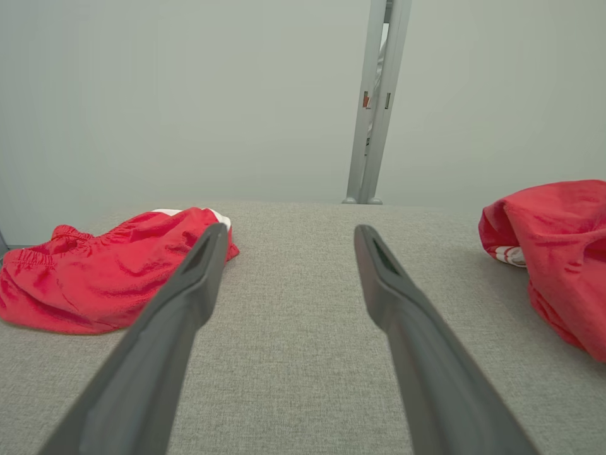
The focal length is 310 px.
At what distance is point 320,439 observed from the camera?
7.59 inches

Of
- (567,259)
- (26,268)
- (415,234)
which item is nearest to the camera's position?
(567,259)

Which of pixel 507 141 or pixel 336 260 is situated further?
pixel 507 141

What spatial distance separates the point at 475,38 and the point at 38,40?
92.7 centimetres

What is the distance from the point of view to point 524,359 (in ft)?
0.817

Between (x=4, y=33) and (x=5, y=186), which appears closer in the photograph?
(x=4, y=33)

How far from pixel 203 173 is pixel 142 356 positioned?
2.433 feet

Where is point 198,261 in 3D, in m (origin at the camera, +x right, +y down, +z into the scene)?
(-0.031, 0.010, 0.090)

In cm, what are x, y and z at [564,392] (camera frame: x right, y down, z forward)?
(18.8, 11.9, 22.8)

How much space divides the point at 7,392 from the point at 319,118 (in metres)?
0.681

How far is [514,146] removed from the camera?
2.537 ft

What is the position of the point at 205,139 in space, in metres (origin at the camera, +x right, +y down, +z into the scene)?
(-0.231, -0.208, 0.711)

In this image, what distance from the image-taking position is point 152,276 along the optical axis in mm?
248

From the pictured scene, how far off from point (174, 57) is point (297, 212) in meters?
0.465

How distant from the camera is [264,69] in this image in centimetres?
65.0

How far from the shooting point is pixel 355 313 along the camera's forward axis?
0.910 feet

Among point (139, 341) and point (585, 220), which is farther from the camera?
point (585, 220)

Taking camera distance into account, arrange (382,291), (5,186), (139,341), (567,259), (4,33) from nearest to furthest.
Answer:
1. (139,341)
2. (382,291)
3. (567,259)
4. (4,33)
5. (5,186)

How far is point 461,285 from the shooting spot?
31.6 cm

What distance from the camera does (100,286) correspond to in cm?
24.6

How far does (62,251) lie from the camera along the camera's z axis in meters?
0.309

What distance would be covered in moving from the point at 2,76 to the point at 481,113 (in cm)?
109.3

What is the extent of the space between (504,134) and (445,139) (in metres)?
0.143
